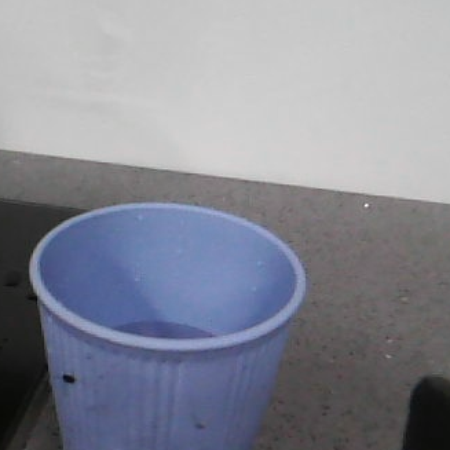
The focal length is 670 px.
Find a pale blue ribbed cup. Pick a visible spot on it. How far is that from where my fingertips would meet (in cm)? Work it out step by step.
Where the fingertips would meet: at (166, 430), depth ≈ 11.7 cm
Pale blue ribbed cup: at (171, 302), depth ≈ 25.2 cm
Forward = object depth - fingertip depth = 25.2 - 11.7 = 13.5 cm
Right of the fingertips ≈ 0.3 cm
Down from the fingertips ≈ -1.1 cm
Total distance = √(forward² + right² + down²) = √(13.5² + 0.3² + (-1.1)²) = 13.5 cm
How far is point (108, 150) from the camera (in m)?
0.562
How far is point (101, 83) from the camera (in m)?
0.534
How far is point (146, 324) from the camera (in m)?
0.255
